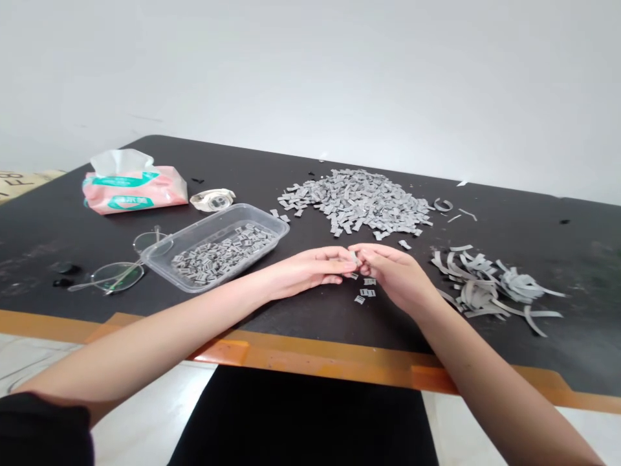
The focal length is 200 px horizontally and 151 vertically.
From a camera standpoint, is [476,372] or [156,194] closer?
[476,372]

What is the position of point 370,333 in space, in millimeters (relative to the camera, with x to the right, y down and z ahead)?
(82, 180, 268)

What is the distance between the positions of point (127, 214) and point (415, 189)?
63.1 cm

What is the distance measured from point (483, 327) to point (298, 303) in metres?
0.282

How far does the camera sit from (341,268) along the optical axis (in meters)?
0.242

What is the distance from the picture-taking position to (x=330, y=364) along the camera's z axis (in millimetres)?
244

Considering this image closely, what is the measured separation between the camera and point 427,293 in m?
0.219

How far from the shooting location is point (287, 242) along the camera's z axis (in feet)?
1.236

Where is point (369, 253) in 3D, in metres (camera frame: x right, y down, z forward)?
(0.079, 0.036, 0.262)

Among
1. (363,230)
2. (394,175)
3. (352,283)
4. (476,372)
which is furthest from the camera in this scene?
(394,175)

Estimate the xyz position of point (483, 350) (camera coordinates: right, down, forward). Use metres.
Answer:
(0.183, 0.165, 0.198)

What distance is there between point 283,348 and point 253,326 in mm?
53

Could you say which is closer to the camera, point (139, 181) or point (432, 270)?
point (432, 270)

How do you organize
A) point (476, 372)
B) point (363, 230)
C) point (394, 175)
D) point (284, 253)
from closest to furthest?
point (476, 372) → point (284, 253) → point (363, 230) → point (394, 175)

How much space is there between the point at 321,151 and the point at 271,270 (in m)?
0.500

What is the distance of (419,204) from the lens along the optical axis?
0.452 m

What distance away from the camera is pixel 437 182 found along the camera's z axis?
1.772 ft

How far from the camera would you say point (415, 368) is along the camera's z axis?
242mm

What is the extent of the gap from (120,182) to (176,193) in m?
0.078

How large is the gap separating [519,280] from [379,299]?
0.262 meters

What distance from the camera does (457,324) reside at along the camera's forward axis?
8.04 inches

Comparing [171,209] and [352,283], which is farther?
[171,209]

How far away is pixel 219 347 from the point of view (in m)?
0.258
